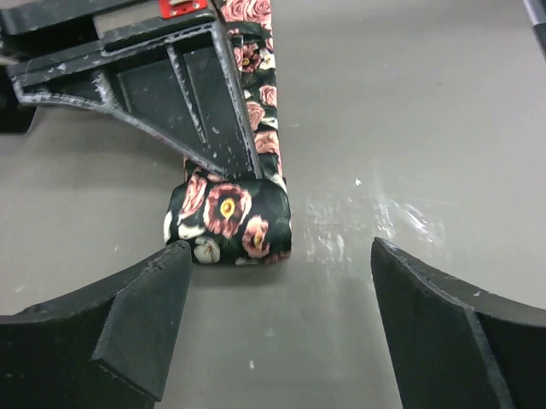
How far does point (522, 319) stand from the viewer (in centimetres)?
6.2

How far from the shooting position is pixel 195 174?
160 millimetres

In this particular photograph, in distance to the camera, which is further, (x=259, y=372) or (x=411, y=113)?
(x=411, y=113)

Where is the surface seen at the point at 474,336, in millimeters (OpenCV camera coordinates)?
(41, 27, 69)

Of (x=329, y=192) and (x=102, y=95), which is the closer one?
(x=102, y=95)

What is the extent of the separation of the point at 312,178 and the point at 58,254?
14.8 cm

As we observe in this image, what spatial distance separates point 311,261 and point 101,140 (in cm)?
15.3

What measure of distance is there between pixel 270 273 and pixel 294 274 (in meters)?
0.012

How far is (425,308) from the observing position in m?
0.093

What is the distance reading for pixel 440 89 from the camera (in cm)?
21.4

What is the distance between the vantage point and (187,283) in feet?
0.473

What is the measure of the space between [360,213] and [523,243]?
0.277ft

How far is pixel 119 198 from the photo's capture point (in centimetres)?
19.4

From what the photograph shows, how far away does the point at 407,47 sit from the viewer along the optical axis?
0.755 feet

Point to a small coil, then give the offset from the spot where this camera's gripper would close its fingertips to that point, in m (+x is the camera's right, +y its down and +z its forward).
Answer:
[228,221], offset (-0.022, -0.012, -0.008)

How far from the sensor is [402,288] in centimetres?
11.0

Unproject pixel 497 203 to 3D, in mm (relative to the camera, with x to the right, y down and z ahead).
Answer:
(120, -1, 180)

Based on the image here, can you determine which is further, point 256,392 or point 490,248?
point 490,248
